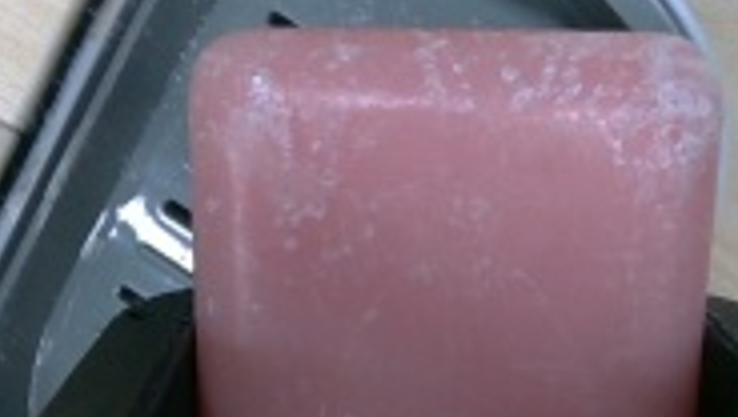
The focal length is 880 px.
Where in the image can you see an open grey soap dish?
[14,282]

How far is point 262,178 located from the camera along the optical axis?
7.9 cm

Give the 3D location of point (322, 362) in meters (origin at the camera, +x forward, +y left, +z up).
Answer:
(0.080, 0.004, -0.014)

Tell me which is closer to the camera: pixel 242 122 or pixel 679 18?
pixel 242 122

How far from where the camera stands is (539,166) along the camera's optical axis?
0.08 m

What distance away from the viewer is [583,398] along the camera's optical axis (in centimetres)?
8.1

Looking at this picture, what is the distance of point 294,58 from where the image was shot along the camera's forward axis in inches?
3.14

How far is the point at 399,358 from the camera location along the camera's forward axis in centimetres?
8.0

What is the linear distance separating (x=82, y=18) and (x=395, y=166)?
107 mm

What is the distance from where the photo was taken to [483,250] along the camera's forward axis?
79 millimetres

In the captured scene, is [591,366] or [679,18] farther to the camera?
[679,18]

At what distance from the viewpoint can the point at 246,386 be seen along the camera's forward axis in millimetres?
81

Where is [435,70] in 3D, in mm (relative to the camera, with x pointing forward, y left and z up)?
(79, -6, 12)

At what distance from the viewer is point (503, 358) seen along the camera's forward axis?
0.262ft

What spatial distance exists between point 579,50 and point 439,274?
0.02m

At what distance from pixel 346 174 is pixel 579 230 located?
2.1cm
